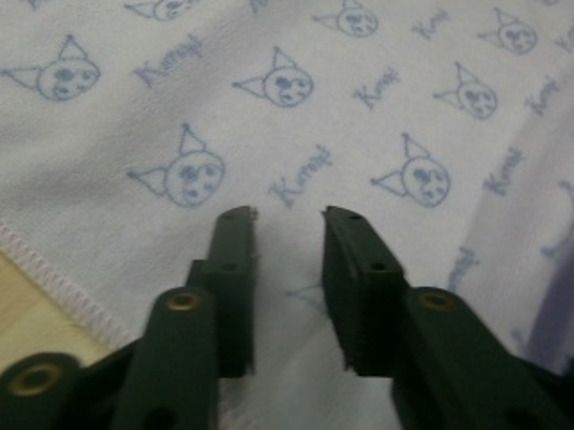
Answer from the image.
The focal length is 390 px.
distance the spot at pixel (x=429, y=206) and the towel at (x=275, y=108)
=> I get 6.9 cm.
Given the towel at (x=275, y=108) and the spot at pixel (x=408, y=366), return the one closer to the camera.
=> That's the spot at pixel (x=408, y=366).
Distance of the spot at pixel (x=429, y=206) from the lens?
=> Roughly 15.0 cm.
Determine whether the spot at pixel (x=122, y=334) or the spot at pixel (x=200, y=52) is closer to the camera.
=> Closer: the spot at pixel (x=122, y=334)
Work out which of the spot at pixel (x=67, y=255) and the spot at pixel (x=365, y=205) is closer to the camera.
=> The spot at pixel (x=67, y=255) sits closer.
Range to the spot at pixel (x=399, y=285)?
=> That's 7.8 cm.
